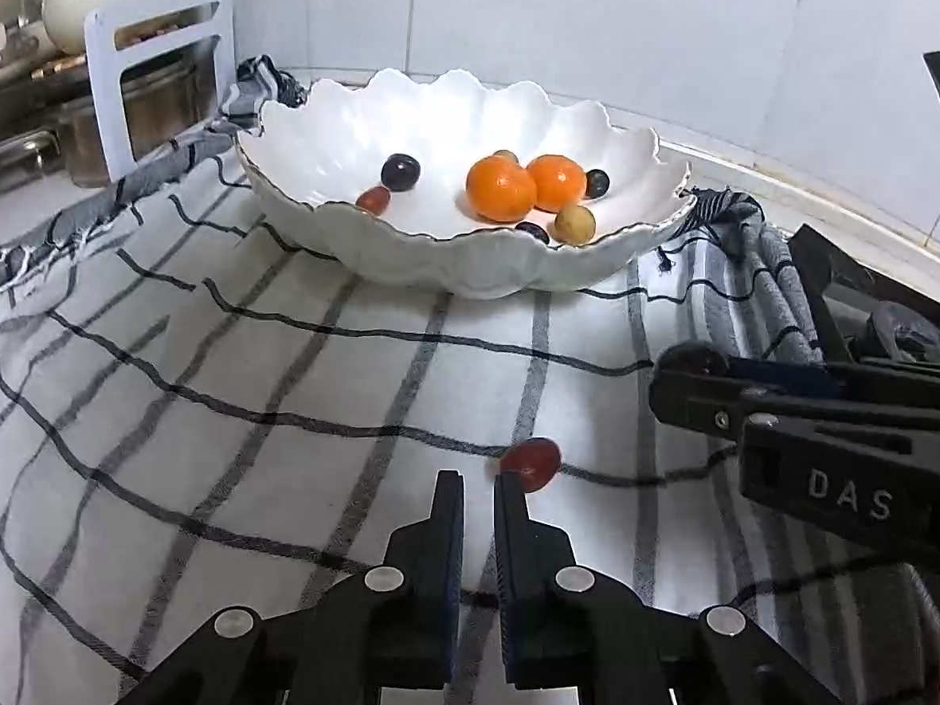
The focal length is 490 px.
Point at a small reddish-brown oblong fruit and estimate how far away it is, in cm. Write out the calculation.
Location: (538, 460)
Opposite edges: (514, 445), (552, 477)
Size in pixels = √((552 − 514)² + (477 − 445)²) = 50 px
Real size ≈ 2.0 cm
Depth = focal length × real size ÷ size in pixels = 490 × 2.0 ÷ 50 = 19.6 cm
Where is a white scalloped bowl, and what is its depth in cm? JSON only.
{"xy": [312, 158], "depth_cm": 30.8}
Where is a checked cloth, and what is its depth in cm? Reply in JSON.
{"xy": [157, 413], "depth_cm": 18.6}
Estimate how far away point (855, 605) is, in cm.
13.2
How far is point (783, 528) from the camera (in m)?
0.169
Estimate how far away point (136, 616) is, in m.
0.124
